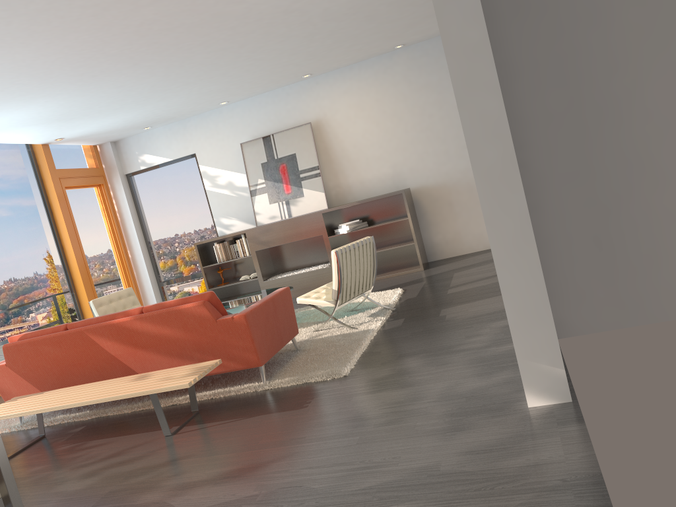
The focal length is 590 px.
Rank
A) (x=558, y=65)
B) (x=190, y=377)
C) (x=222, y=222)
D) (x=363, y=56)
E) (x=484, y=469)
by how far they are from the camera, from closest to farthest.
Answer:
(x=484, y=469), (x=558, y=65), (x=190, y=377), (x=363, y=56), (x=222, y=222)

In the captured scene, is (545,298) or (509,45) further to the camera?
(509,45)

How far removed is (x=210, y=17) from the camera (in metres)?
5.25

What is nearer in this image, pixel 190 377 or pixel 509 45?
pixel 509 45

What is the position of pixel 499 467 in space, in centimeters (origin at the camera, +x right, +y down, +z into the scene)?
(70, 96, 255)

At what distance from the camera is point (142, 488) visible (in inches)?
131

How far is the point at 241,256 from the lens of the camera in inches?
353

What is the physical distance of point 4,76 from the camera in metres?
5.38

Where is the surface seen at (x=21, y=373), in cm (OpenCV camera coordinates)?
(-275, 109, 509)

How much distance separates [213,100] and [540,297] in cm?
685

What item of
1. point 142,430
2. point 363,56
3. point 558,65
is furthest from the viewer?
point 363,56

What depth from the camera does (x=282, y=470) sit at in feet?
10.1

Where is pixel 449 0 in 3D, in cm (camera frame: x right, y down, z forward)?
(55, -121, 286)

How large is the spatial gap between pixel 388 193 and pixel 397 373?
14.8 feet

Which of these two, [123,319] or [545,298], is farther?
[123,319]

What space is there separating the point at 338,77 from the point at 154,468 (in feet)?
21.7

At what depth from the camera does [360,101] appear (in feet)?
28.8

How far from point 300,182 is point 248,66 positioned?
6.99ft

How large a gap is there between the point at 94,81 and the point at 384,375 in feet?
14.8

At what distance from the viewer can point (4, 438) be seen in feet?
16.8

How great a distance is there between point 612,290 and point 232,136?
686 centimetres

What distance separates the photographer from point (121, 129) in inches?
358

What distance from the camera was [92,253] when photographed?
30.5 ft
